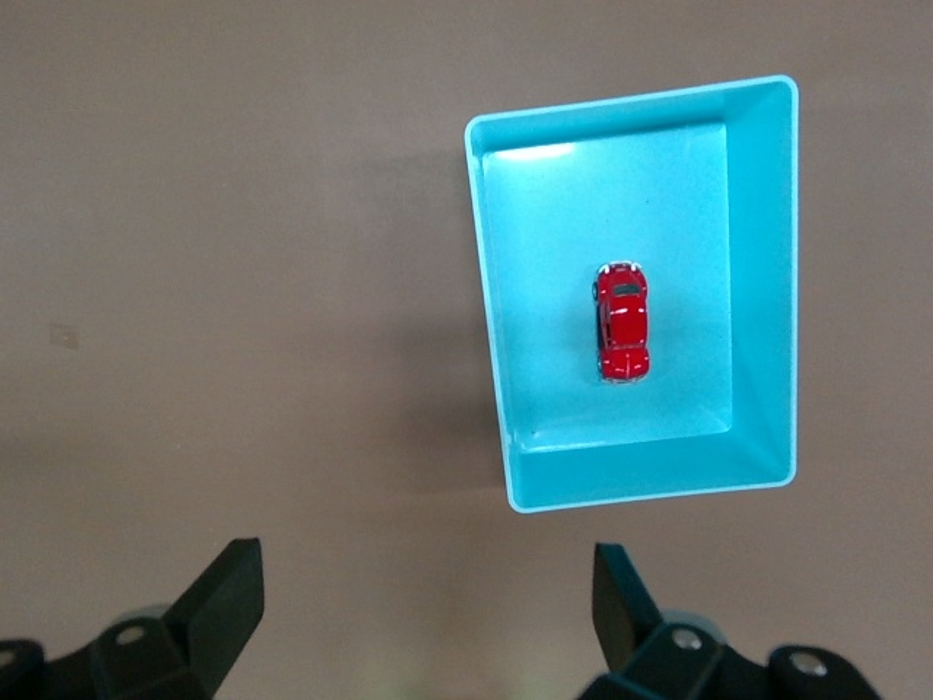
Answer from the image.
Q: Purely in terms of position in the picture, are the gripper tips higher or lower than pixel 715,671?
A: higher
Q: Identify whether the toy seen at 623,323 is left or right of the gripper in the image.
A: right
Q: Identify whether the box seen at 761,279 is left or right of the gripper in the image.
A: right
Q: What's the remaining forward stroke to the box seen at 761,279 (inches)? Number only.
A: 12
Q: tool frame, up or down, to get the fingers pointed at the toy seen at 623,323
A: up
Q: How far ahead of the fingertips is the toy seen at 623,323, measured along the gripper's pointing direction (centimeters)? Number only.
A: 35
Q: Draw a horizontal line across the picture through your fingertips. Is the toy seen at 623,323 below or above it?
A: above
